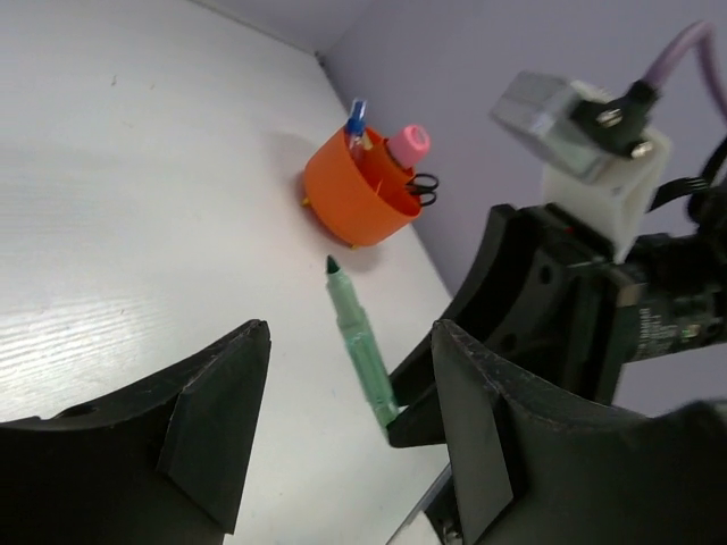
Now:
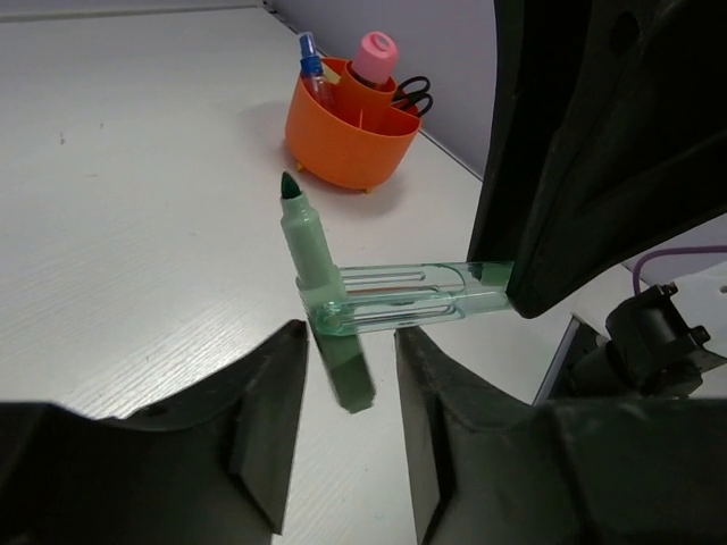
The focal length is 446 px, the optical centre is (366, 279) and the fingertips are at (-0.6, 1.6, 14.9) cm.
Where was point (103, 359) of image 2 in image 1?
[82, 294]
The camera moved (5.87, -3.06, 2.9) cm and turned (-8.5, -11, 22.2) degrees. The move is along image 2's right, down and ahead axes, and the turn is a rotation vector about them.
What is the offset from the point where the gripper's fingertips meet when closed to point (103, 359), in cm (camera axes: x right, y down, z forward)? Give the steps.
Same point in image 1: (82, 294)
Lens distortion: small
With the camera's turn undone = (82, 294) rotated by (8.5, 11, -22.2) degrees = (202, 311)
Shift in x = 202 − 103 = 99 px
Pixels from centre = 202 − 366 = -164 px
Depth = (focal length × move right − pixels from centre × move ahead) / shift = (446 × 5.87 − (-164) × 2.9) / 99 = (2618.02 − (-475.6)) / 99 = 3093.62 / 99 = 31.2 cm
Right of the camera ≈ -18.6 cm
Down from the camera ≈ 5.7 cm
From the fingertips = (right, down, depth) − fingertips = (-18.6, 5.7, 31.2) − (-0.6, 1.6, 14.9) = (-18.0, 4.1, 16.3) cm
Between the fingers? no
